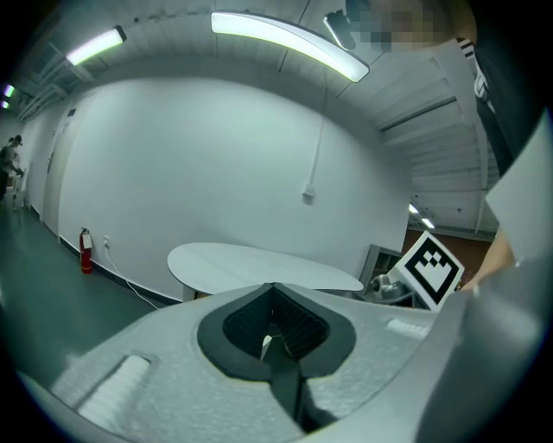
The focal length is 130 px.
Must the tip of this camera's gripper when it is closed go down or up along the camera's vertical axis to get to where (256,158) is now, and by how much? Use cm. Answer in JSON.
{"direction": "up", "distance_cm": 52.6}

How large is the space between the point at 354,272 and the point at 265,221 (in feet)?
3.814

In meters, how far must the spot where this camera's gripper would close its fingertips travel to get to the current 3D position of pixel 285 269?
0.669

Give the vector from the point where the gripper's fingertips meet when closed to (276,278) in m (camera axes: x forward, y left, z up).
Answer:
(0.484, 0.007, -0.227)

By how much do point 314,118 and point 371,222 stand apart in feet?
4.092

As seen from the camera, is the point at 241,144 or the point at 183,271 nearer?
the point at 183,271

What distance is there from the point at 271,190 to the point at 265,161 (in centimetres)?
23.8

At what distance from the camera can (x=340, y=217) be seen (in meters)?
1.162

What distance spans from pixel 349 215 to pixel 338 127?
0.909 m

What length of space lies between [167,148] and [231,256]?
38.91 inches

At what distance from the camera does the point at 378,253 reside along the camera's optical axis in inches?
47.04

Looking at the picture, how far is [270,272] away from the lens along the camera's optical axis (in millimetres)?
634

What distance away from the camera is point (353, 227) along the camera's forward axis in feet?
3.981

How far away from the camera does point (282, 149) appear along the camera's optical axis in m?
0.988

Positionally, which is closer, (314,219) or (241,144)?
(241,144)

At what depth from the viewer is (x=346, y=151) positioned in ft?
3.700

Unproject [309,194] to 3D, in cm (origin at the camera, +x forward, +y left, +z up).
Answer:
(103.3, -27.6, 20.9)

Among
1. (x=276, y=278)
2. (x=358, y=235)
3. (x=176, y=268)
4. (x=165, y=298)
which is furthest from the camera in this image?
(x=358, y=235)

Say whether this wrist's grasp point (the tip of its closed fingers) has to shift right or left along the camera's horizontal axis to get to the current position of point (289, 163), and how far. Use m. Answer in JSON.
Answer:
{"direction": "right", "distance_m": 0.106}

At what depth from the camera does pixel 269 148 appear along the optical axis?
37.91 inches

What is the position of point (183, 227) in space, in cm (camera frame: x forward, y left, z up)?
(87.2, 70.1, -6.2)

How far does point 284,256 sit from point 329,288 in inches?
18.03

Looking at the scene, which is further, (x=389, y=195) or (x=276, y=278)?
(x=389, y=195)

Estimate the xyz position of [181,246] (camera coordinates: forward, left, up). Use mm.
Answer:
(603, 508, -141)

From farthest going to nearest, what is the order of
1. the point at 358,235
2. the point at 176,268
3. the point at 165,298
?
the point at 358,235 > the point at 165,298 > the point at 176,268

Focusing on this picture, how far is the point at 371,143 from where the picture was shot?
1204mm

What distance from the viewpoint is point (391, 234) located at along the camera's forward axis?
1396mm
